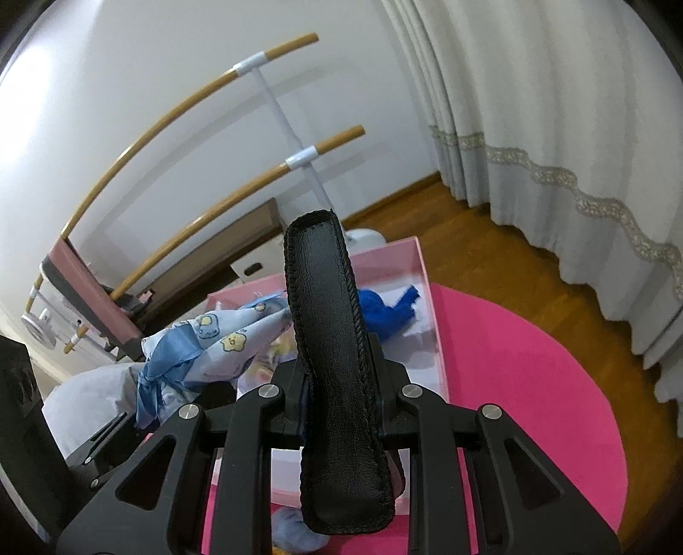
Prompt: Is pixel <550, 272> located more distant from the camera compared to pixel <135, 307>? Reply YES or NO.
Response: NO

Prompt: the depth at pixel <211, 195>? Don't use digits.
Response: One hundred twenty-four centimetres

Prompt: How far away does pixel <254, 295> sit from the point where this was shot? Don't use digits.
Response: Thirty-two centimetres

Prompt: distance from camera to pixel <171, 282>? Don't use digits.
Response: One hundred twenty-four centimetres

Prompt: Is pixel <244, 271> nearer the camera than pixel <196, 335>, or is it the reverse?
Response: Pixel <196, 335>

